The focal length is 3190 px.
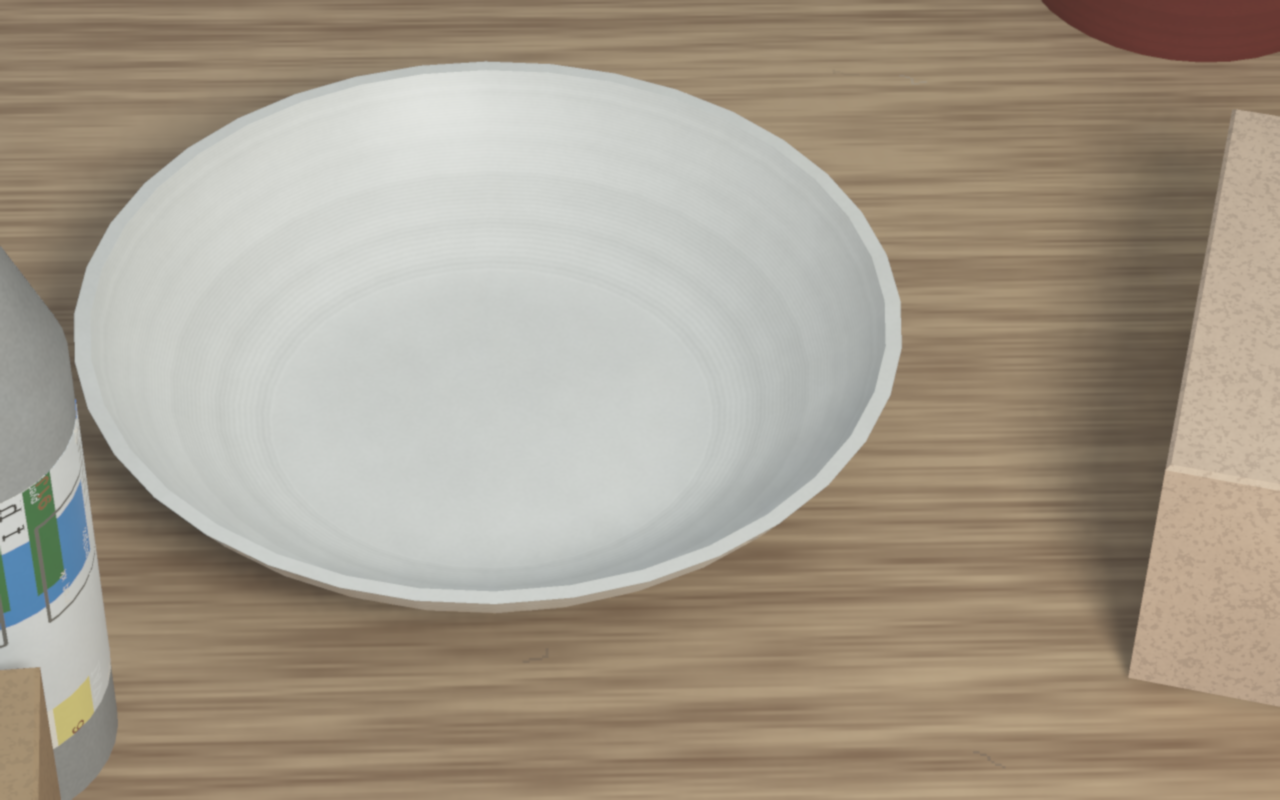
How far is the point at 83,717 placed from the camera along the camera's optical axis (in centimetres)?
54.9

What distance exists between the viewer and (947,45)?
2.388 feet

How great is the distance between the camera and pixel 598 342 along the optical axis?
64.3 cm

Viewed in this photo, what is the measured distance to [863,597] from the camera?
0.597 m

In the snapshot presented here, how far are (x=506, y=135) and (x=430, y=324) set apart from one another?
4.7cm

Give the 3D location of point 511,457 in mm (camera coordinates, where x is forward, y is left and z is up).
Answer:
(618, 25, -11)

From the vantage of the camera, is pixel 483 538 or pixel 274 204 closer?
pixel 483 538

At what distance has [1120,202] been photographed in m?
0.686

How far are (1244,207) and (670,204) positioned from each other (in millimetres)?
122

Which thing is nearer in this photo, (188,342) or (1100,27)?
(188,342)

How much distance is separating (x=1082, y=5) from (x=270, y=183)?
0.198 metres

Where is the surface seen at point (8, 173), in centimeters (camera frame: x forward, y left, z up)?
(68.7, 13.6, 4.9)

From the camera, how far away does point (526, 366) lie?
638 mm

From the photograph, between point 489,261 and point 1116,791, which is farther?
point 489,261

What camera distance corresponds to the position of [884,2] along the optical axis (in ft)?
2.427

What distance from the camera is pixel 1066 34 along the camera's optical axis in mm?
732

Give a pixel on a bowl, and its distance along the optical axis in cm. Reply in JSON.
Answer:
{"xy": [487, 335], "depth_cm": 64.4}

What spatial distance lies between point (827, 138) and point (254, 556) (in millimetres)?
199
